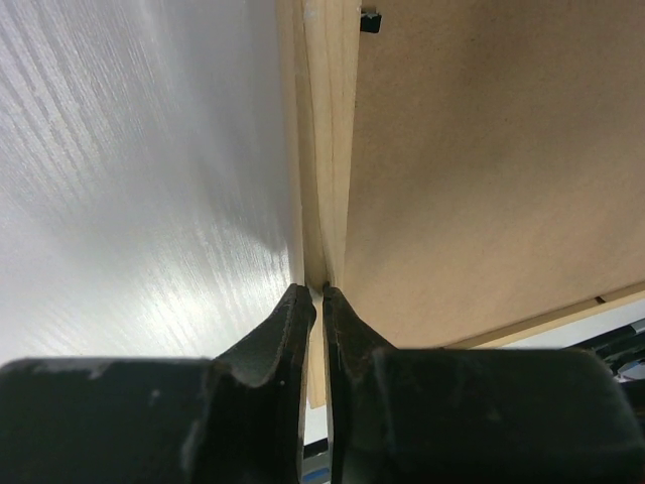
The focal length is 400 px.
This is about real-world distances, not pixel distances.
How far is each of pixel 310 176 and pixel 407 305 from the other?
3.97 inches

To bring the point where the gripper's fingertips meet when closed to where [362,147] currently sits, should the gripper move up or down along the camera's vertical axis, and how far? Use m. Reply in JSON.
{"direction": "up", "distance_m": 0.045}

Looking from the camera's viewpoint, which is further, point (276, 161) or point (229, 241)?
point (229, 241)

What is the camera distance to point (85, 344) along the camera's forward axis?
14.6 centimetres

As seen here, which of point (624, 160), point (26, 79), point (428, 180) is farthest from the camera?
point (624, 160)

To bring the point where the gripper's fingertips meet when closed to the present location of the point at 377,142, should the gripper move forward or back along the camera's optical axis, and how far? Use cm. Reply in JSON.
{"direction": "back", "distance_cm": 3.7}

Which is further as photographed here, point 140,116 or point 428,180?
point 428,180

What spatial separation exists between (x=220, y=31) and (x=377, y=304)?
0.128 m

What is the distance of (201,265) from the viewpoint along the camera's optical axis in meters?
0.135

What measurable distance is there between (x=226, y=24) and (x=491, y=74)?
0.233ft

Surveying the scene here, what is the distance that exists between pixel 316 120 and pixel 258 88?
1.6 cm

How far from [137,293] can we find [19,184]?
0.052 meters

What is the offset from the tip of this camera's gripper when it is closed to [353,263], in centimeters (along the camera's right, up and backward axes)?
(1.5, 1.1, -0.2)

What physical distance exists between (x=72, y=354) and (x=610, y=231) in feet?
0.827

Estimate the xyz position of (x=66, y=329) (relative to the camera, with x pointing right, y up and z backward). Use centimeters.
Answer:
(-9.0, -3.0, -13.7)

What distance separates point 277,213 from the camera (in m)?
0.126

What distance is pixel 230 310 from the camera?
158 millimetres

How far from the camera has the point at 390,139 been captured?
11.3 centimetres

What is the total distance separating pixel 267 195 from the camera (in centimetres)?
12.1

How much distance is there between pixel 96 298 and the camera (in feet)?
0.431

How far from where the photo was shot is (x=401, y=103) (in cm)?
10.5

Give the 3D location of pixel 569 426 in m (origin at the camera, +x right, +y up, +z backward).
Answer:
(0.019, -0.014, -0.031)

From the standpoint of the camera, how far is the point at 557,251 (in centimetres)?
19.7

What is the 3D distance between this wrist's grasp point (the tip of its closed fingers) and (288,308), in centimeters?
3.7

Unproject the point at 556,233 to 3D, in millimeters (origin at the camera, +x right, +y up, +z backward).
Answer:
(109, 5, -183)

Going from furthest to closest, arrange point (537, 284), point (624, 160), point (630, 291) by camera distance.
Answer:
point (630, 291), point (537, 284), point (624, 160)

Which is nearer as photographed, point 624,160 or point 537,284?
point 624,160
